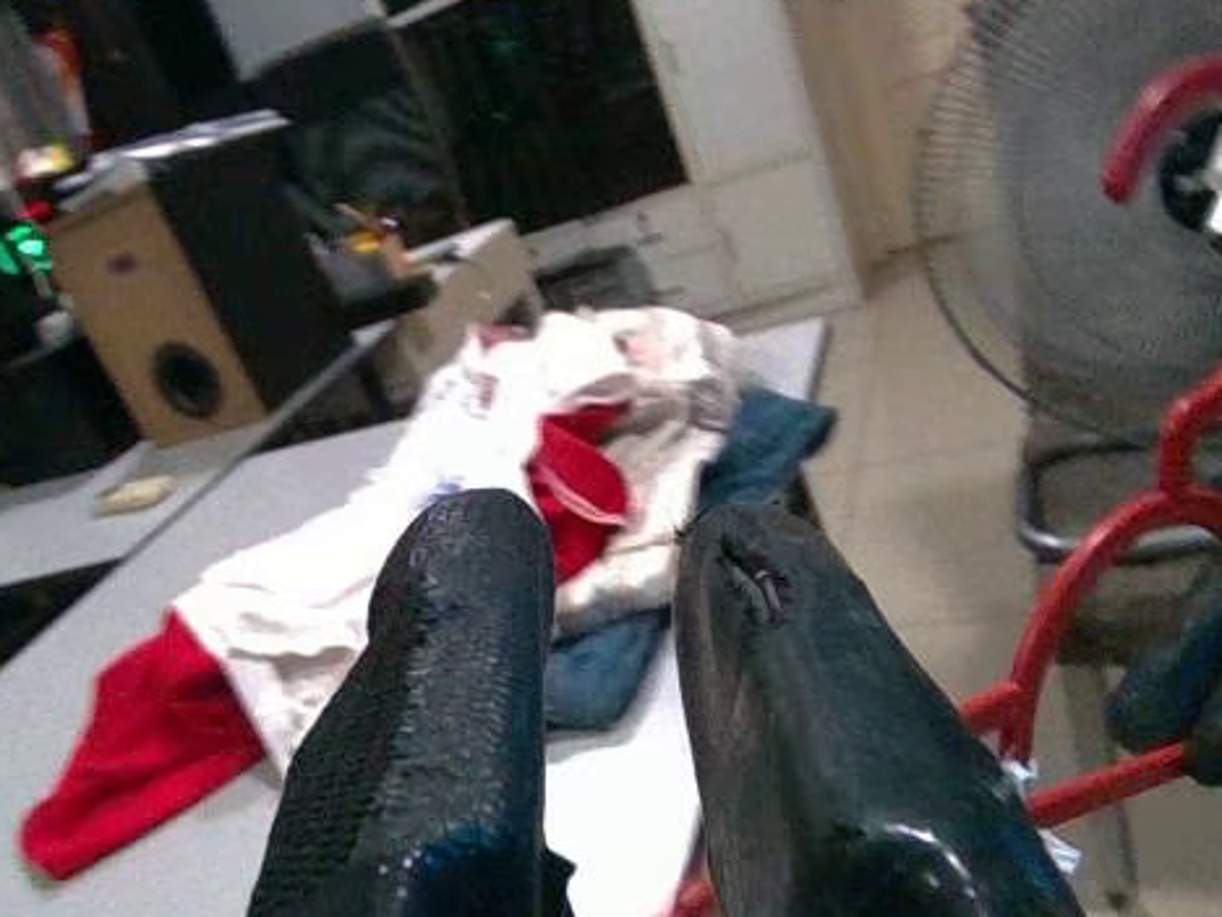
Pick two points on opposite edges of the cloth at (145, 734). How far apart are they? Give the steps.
Real size: about 14.4 cm
Endpoints: (29, 812), (226, 680)
Size in pixels = sqrt((226 - 29)^2 + (812 - 680)^2) = 237 px
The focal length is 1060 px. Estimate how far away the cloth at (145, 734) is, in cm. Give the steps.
Distance from the camera = focal length * real size / size in pixels = 1060 * 14.4 / 237 = 64.4 cm
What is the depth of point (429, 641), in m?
0.07
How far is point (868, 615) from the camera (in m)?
0.08
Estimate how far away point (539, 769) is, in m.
0.07
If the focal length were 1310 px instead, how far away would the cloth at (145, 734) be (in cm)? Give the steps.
Distance from the camera = focal length * real size / size in pixels = 1310 * 14.4 / 237 = 79.6 cm
